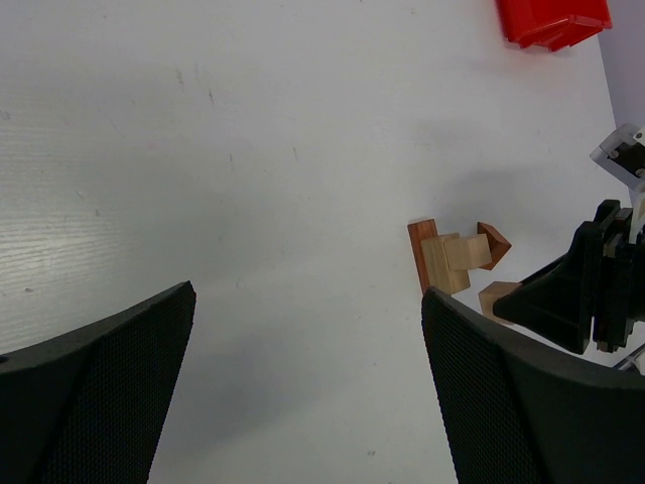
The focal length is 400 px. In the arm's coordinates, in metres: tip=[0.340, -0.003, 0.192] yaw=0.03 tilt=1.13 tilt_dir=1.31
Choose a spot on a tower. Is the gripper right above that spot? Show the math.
Tower: at (443, 257)
Where the gripper would land: (193, 299)
Gap right in the image ≈ 0.238 m
Gap up in the image ≈ 0.047 m
Image right, in the arm's axes = (cos(yaw), sin(yaw)) = (cos(0.03), sin(0.03)) = (1.000, 0.030)
Image up, in the arm's axes = (-sin(yaw), cos(yaw)) = (-0.030, 1.000)
Move = gap right * image right + gap up * image up = 0.238 * (1.000, 0.030) + 0.047 * (-0.030, 1.000) = (0.237, 0.054) m
Goal = tip + move = (0.340, -0.003) + (0.237, 0.054) = (0.577, 0.051) m
Length of the move = sqrt(0.237^2 + 0.054^2) = 0.243 m
Lined up (within 0.02 m)? 0.243 >= 0.02, so no
